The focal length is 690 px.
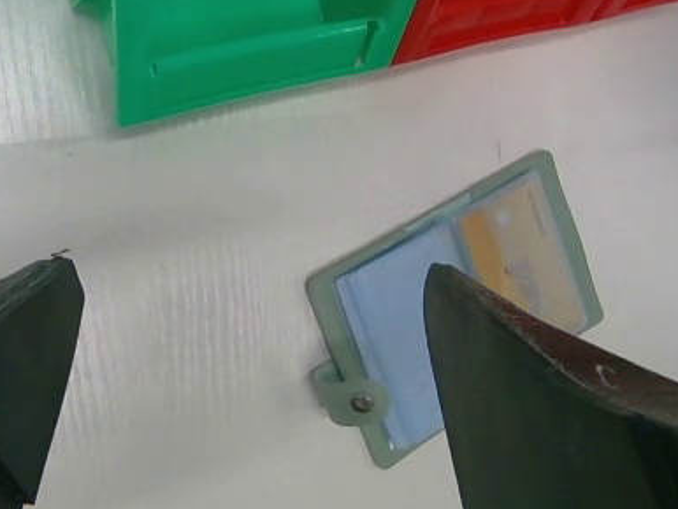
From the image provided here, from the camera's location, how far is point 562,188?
390mm

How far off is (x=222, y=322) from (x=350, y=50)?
0.13 m

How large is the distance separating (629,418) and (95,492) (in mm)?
258

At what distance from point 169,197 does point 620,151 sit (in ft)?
0.88

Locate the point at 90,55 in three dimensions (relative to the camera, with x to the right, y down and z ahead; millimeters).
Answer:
(-99, -79, 260)

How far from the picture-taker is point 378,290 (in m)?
0.33

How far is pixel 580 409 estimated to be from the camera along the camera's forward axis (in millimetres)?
77

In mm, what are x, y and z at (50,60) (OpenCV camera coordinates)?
(-112, -75, 252)

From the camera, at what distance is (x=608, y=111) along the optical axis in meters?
0.40

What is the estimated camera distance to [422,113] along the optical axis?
0.34 metres

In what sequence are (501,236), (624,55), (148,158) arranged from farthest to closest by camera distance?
1. (624,55)
2. (501,236)
3. (148,158)

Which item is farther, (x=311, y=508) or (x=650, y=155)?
(x=650, y=155)

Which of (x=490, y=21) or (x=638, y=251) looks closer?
(x=490, y=21)

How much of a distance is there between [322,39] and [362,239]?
0.11 meters

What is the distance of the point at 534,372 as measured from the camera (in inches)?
3.53

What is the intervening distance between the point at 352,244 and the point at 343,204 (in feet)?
0.07

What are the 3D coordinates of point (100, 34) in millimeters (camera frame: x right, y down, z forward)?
(-95, -88, 261)

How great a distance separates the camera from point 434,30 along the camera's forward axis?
0.937 ft

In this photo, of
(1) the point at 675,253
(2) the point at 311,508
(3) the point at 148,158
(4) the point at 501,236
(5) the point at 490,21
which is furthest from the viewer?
(1) the point at 675,253

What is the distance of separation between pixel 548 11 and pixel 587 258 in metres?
0.15

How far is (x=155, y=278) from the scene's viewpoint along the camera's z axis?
282mm

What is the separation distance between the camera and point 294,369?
319 millimetres

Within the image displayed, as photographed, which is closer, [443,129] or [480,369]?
[480,369]
